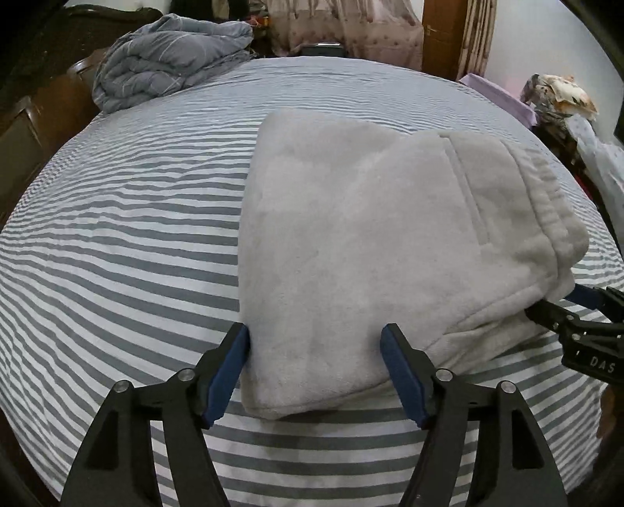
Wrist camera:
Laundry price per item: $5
Which is farther from the spot the photo was taken from, the striped bedsheet at column 117, row 242 or the point at column 435, row 375? Answer in JSON.
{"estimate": "striped bedsheet at column 117, row 242"}

how far away is the point at column 217, row 330 from the camera in this shot
I need it in cm. Answer in JSON.
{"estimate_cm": 14.3}

Say the depth of the point at column 249, row 268. I need it in cm. Answer in JSON.
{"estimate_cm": 12.2}

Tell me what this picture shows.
A light grey or beige folded fabric item lies on a bed with a striped sheet, with black and blue gripper jaws in front of it and a bundled grey blanket at the back left.

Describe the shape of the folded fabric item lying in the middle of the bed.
It is roughly rectangular, with soft, rounded corners.

Tell me how far into the scene the point at column 331, row 459 sits, measured from the camera. I need it in cm. Answer in JSON.
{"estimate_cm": 10.5}

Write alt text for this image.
Gripper jaws in front of a folded pale cloth on a striped bed.

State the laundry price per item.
$5 per item

